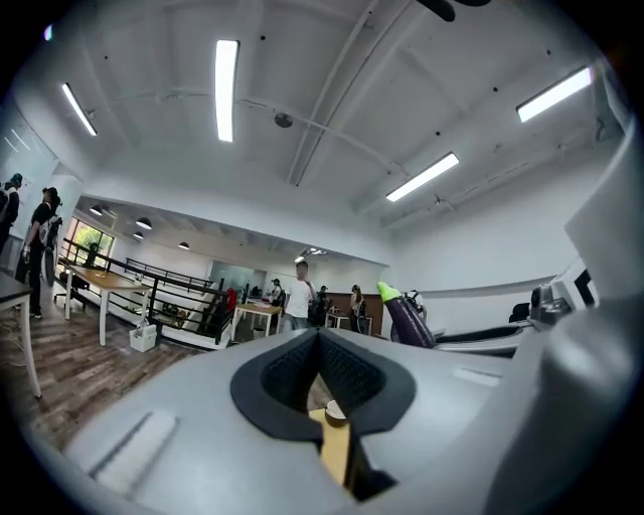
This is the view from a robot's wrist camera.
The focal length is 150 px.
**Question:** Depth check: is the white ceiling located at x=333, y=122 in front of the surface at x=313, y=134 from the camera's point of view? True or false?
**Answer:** true

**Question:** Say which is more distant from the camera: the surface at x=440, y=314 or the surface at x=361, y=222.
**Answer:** the surface at x=361, y=222

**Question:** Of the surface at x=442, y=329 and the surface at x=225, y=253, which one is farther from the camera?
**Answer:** the surface at x=225, y=253

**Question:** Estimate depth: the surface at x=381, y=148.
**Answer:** 2.05 metres

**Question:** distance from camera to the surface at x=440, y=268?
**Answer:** 2.69 metres

